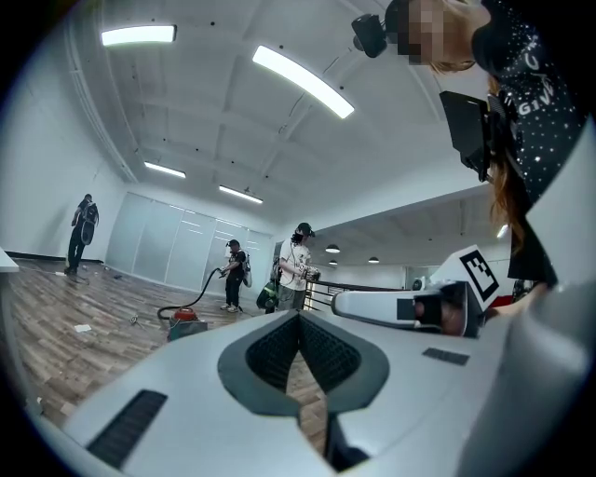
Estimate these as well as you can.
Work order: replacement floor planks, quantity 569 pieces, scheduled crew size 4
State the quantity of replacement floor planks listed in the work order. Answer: The work order lists 569 pieces.
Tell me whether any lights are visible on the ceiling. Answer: Yes, there are several.
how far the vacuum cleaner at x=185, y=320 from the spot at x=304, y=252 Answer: approximately 1.53 m
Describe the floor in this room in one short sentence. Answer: The floor has a wood-plank look in mixed brown and grey tones.
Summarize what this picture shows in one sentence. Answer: A fisheye view past a gripper's dark jaws shows several people in a large white-walled room, one of them holding the hose of a vacuum cleaner.
